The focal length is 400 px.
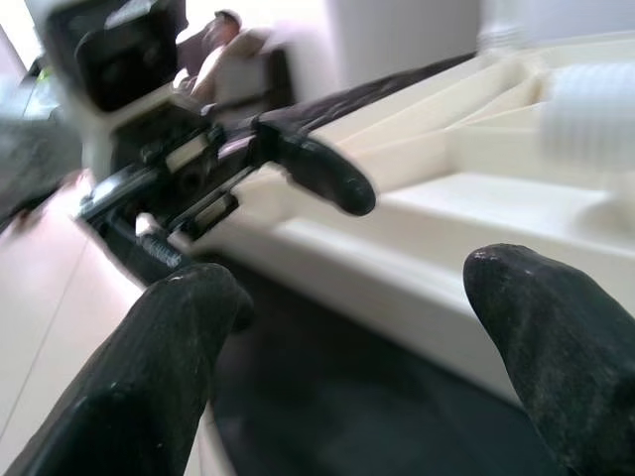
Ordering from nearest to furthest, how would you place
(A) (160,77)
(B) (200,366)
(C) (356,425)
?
(B) (200,366) < (C) (356,425) < (A) (160,77)

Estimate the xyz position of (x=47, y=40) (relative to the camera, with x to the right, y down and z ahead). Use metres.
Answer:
(-0.103, -0.072, 0.150)

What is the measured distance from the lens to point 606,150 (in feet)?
0.521

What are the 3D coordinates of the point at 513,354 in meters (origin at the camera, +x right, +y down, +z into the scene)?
(0.040, 0.026, 0.081)

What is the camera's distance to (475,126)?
0.285 m

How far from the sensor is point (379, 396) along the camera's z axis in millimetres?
142

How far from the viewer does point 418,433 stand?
4.97 inches

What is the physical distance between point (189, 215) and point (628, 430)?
170 mm

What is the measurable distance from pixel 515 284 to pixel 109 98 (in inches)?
6.83

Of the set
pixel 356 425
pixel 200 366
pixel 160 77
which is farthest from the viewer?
pixel 160 77

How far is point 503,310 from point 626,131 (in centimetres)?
11.6

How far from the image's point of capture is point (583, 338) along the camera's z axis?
0.200 ft

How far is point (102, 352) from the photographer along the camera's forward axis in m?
0.063

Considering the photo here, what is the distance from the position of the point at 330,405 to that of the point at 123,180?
0.405 feet

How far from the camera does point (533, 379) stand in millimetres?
74

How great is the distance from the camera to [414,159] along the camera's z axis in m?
0.296

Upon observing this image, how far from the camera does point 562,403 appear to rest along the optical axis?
66 mm

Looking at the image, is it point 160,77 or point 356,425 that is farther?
point 160,77

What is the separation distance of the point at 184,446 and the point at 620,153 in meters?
0.182

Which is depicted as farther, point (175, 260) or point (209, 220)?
point (209, 220)

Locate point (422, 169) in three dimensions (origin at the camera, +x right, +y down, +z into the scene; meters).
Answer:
(0.078, -0.045, 0.297)

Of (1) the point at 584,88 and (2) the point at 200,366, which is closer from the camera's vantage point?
(2) the point at 200,366

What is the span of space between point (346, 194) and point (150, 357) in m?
0.123
